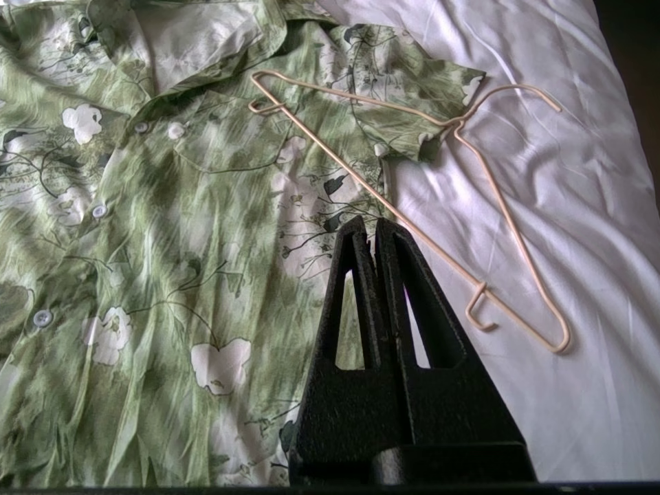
the spot at pixel (558, 169) camera distance ... 40.0 cm
Euclidean the spot at pixel (579, 192)–the spot at pixel (119, 314) ... 39.3 cm
depth of the spot at pixel (119, 314) ... 32.8 cm
depth difference (the spot at pixel (654, 106) farther than the spot at pixel (579, 192)) ... 93.3 cm
the spot at pixel (216, 56) camera range ... 49.7 cm
the spot at pixel (71, 60) or the spot at pixel (432, 211) in front ... the spot at pixel (432, 211)
